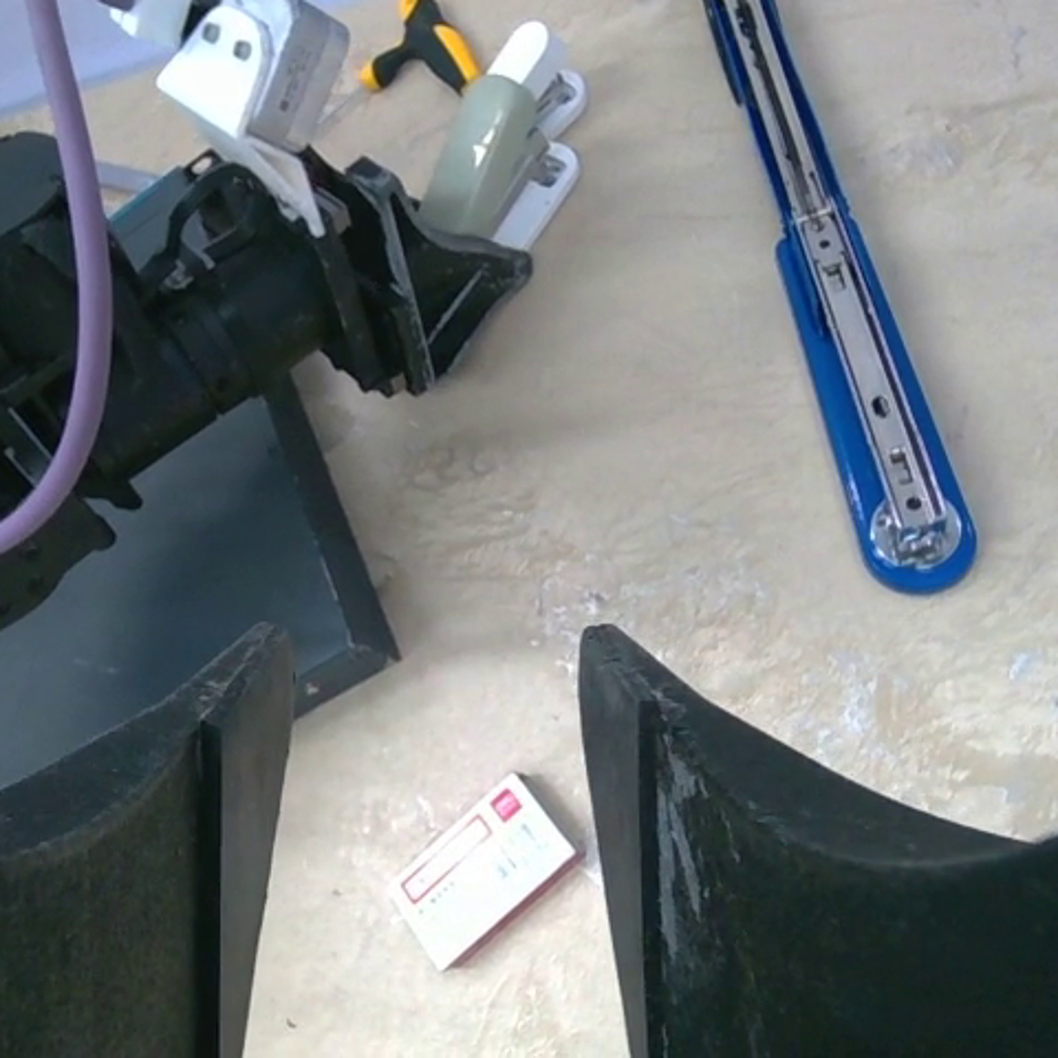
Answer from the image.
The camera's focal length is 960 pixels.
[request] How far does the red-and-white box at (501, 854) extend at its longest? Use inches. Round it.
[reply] 3
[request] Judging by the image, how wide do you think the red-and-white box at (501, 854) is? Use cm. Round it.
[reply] 4
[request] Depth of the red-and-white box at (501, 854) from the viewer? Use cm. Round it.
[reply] 35
